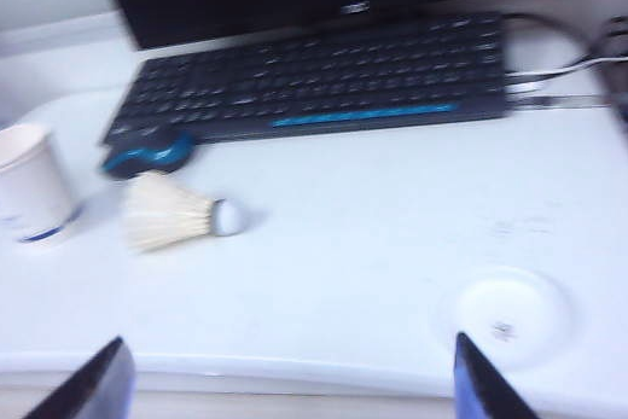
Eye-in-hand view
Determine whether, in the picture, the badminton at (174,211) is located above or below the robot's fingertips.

Above.

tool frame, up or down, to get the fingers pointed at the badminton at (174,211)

Down.

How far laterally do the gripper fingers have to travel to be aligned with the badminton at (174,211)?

127 millimeters to the left.

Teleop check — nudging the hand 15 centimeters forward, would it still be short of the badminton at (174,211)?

Yes.

